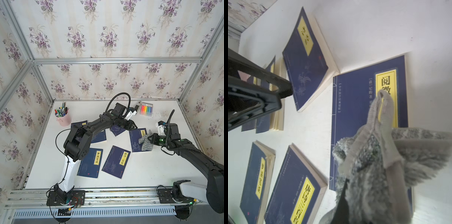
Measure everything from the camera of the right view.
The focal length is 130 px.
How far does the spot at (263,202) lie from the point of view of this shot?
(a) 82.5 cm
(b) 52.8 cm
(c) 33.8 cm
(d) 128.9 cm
(c) 33.8 cm
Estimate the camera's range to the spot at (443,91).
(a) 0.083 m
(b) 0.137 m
(b) 0.137 m
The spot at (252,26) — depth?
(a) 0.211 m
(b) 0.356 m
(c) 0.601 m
(c) 0.601 m
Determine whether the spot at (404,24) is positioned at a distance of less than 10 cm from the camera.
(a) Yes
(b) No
(b) No
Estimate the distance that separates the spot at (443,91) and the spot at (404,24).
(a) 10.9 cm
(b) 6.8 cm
(a) 10.9 cm
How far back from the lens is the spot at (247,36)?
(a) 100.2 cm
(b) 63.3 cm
(b) 63.3 cm
